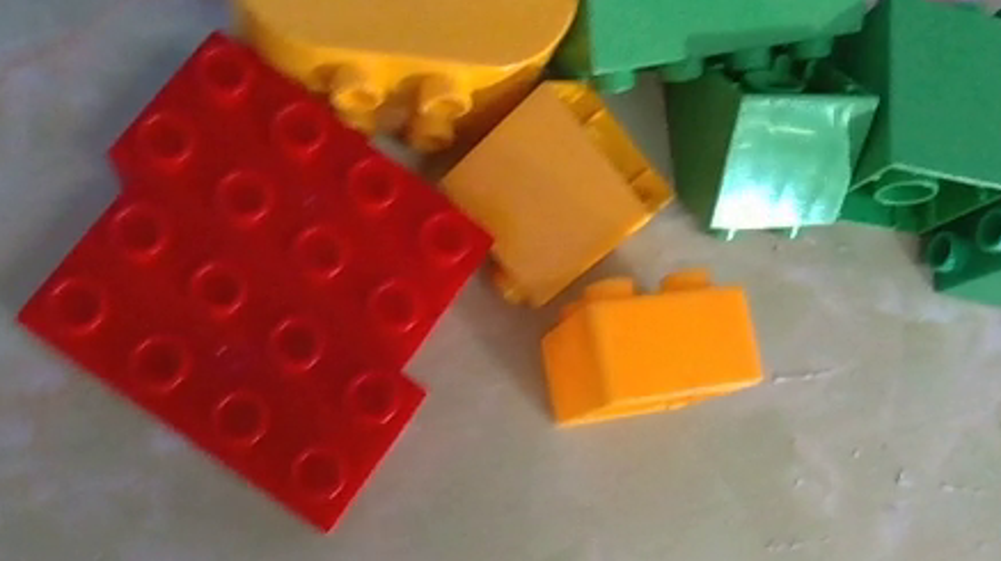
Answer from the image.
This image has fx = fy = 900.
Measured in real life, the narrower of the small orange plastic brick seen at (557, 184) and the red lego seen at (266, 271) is the small orange plastic brick.
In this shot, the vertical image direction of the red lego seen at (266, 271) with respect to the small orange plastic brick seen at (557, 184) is down.
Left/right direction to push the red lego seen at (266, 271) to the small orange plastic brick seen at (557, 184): right.
